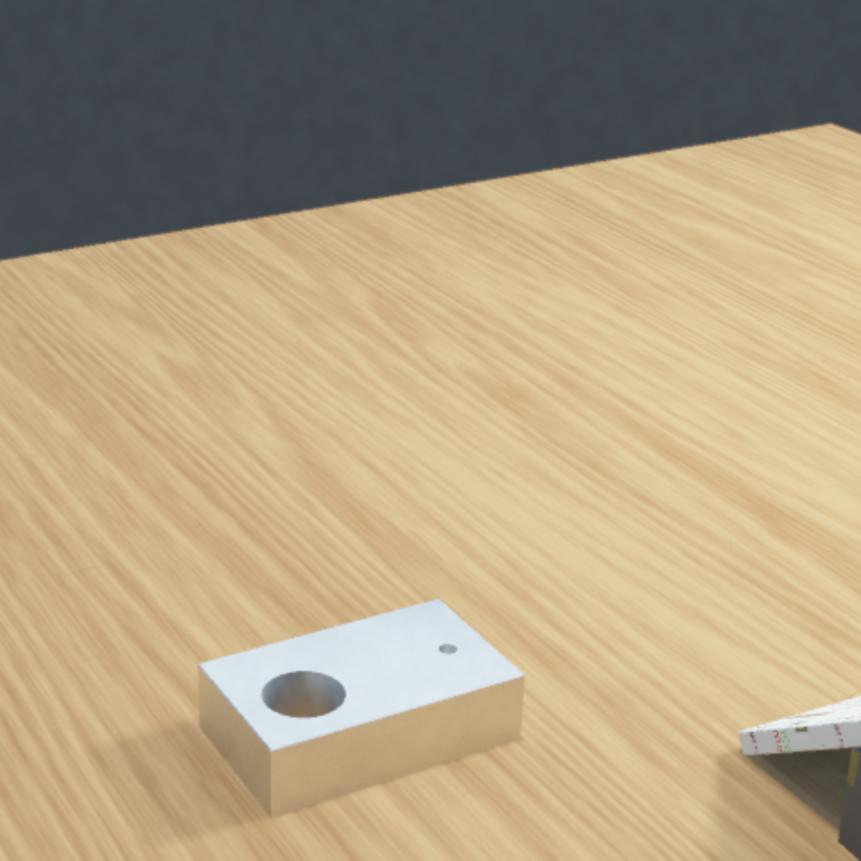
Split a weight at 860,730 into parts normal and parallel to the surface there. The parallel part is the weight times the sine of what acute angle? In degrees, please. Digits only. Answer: 89
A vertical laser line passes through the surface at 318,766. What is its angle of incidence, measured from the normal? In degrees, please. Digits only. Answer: 90
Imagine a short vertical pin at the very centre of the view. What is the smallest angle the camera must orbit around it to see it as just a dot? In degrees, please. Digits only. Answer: 65
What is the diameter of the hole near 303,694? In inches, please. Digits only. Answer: 1.2
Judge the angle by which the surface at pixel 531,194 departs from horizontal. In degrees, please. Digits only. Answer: 0
